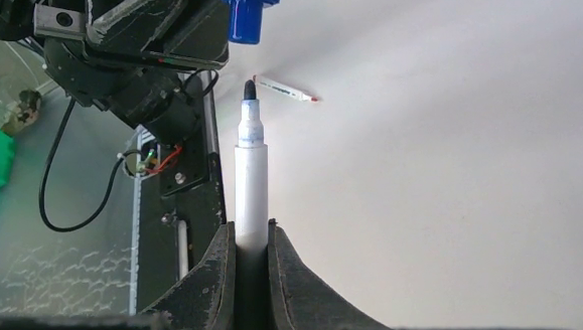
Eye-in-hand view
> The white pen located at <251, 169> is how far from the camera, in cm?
11.7 cm
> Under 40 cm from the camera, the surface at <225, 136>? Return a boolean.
false
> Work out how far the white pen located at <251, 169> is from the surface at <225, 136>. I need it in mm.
458 mm
